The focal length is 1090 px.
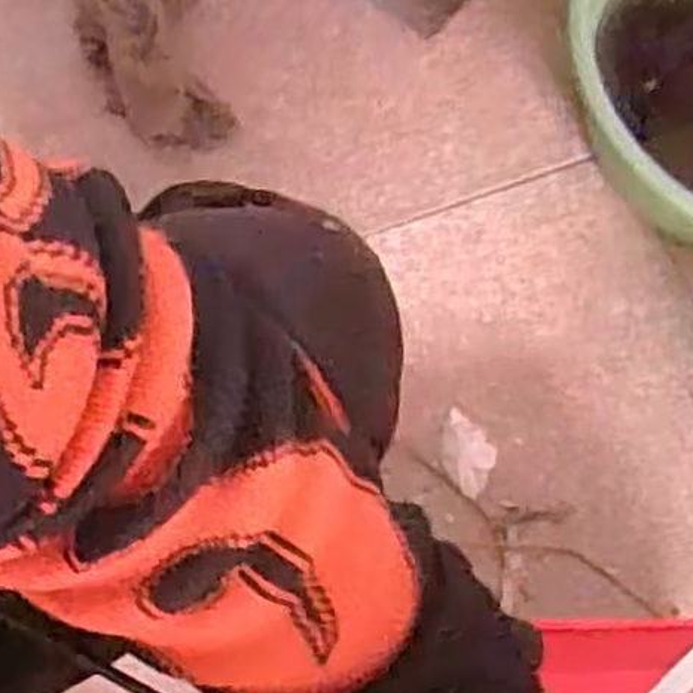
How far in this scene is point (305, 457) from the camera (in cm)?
31.5

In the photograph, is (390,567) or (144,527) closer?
(144,527)

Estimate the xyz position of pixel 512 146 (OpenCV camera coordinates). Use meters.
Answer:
(0.138, -0.164, 0.948)

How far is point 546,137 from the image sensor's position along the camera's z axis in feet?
3.133

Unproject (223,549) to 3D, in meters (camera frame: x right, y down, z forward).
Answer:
(-0.035, 0.058, 0.304)

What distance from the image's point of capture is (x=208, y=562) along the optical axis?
12.07 inches

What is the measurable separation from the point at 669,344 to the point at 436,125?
0.267 metres

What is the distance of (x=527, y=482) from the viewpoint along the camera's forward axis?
2.826ft

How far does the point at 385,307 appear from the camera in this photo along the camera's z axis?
41.4 centimetres

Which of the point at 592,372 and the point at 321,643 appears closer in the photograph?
the point at 321,643

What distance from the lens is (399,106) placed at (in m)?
0.952

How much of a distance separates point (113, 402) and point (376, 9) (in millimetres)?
766

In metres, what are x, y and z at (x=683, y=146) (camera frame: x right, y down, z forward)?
(0.285, -0.166, 0.962)

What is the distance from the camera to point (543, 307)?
90.3 cm

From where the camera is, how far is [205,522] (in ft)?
0.977

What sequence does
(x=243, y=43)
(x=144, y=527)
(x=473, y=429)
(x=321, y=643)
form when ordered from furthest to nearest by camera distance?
1. (x=243, y=43)
2. (x=473, y=429)
3. (x=321, y=643)
4. (x=144, y=527)

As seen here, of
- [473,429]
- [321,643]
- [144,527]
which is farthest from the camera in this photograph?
[473,429]

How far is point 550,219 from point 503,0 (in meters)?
0.199

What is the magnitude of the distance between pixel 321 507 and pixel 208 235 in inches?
5.07

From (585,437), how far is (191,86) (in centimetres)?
42.7

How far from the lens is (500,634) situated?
0.362 m

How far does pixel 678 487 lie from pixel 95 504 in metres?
0.678

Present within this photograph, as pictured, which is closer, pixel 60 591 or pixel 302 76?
pixel 60 591
